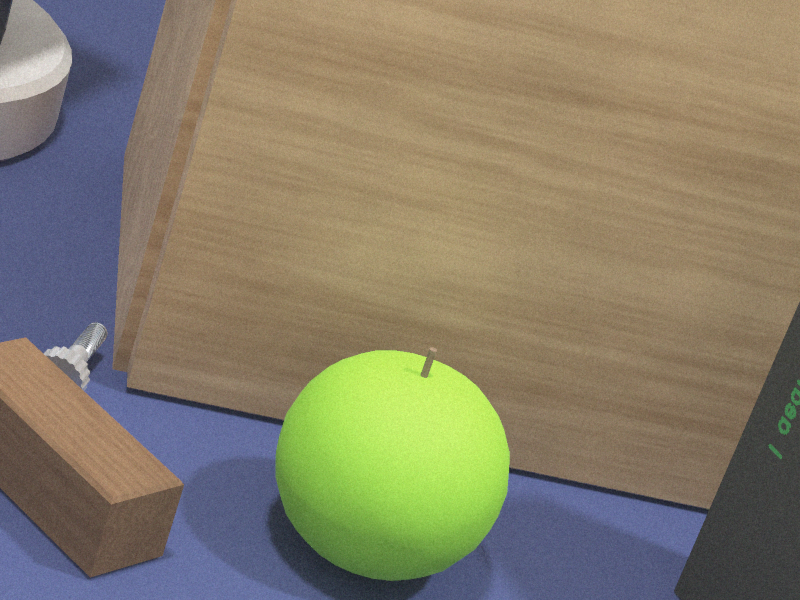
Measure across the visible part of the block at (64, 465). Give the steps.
Real span ~ 4.0 cm
Opposite edges: (24, 510), (110, 417)
Apparent span = sqrt((110 - 24)**2 + (510 - 417)**2) = 127 px
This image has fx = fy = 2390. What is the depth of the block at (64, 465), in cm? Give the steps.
Depth = focal length * real span / apparent span = 2390 * 4.0 / 127 = 75.3 cm
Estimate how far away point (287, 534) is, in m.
0.794
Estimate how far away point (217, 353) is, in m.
0.834
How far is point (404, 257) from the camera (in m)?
0.820
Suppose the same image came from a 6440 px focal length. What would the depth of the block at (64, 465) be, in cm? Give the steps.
Depth = focal length * real span / apparent span = 6440 * 4.0 / 127 = 202.8 cm
